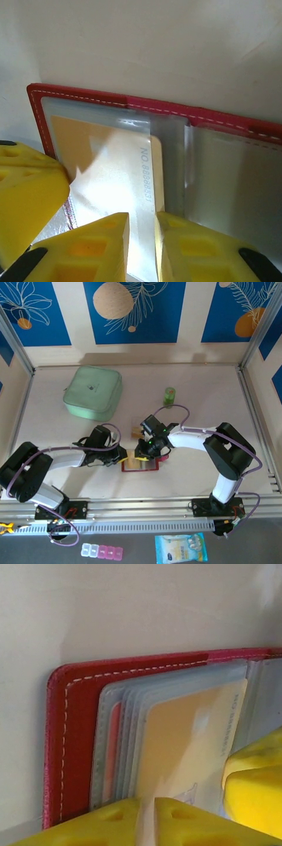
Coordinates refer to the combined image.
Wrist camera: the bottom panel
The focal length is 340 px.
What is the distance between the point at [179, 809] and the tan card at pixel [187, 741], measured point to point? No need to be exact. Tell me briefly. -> roughly 26 mm
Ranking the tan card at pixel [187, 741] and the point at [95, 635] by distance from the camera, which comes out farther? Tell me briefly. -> The farther one is the tan card at pixel [187, 741].
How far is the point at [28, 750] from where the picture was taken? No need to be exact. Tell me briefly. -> 76 mm, roughly.
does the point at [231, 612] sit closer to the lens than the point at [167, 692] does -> nope
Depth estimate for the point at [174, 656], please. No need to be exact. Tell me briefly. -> Looks like 98 mm.
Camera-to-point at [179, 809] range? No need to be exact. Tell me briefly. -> Roughly 84 mm from the viewpoint.
